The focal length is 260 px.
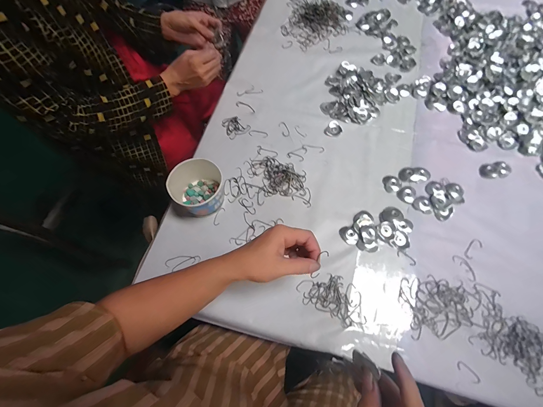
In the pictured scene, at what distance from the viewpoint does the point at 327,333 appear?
42.1 centimetres

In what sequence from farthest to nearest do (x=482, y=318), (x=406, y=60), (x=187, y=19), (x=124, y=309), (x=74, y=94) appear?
(x=406, y=60)
(x=187, y=19)
(x=74, y=94)
(x=482, y=318)
(x=124, y=309)

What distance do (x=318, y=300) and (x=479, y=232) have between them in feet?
1.068

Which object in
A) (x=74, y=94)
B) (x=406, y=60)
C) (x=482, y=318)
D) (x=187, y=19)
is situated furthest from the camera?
(x=406, y=60)

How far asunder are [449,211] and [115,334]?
56.9cm

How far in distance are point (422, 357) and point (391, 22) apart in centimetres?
79.9

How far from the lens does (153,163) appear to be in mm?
675

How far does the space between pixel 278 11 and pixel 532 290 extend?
87.0 cm

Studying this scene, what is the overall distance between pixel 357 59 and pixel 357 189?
1.209ft

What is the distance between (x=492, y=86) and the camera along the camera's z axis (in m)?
0.595

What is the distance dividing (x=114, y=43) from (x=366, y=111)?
56.3 cm

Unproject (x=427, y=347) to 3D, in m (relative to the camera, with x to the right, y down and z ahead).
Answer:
(0.244, 0.225, 0.409)

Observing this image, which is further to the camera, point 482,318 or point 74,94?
point 74,94

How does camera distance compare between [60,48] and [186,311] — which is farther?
[60,48]

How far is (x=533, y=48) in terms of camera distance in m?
0.632

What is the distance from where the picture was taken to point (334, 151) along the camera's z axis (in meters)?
0.560

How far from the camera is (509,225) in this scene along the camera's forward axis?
19.06 inches

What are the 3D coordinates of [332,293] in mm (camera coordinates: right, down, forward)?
(104, 153, 443)

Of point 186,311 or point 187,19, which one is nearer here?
point 186,311

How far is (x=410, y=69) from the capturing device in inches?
25.27

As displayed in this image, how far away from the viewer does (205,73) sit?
0.551m

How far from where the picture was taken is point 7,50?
1.208ft

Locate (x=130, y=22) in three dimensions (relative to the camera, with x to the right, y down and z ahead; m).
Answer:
(-0.318, -0.410, 0.590)
